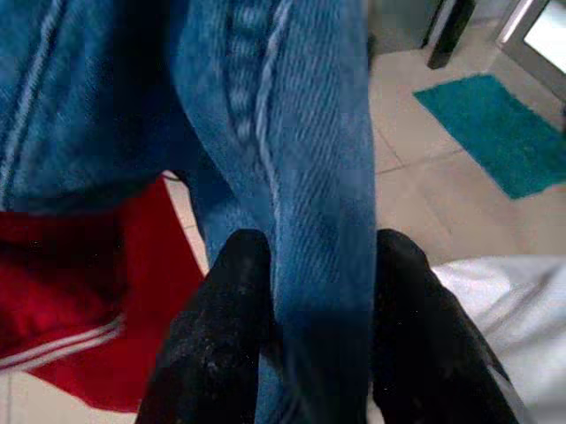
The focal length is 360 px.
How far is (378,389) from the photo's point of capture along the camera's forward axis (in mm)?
69

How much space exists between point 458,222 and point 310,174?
898 mm

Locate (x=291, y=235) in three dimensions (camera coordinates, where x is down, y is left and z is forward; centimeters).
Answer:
(0.5, -0.1, 6.9)

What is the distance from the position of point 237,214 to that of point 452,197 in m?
0.885

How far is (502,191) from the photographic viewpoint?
0.888 m

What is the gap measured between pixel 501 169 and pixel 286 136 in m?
1.007

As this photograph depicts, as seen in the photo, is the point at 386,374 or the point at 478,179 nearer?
the point at 386,374

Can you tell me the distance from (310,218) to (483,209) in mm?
939

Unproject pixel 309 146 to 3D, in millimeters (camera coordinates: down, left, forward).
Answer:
(-12, -5, 69)

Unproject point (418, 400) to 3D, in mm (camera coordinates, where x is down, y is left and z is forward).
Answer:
(32, -23, 60)

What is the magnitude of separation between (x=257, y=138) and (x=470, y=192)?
3.088 feet

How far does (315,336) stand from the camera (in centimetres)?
6.8

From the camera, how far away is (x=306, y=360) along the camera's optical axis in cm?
6.8

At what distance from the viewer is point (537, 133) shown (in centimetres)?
94.3

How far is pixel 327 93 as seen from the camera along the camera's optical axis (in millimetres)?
68

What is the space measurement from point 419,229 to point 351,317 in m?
0.851

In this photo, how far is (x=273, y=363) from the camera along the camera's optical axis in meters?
0.074

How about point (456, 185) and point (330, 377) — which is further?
point (456, 185)

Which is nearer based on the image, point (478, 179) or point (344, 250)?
point (344, 250)

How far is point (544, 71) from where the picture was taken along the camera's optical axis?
3.276ft

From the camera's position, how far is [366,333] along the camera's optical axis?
2.68 inches
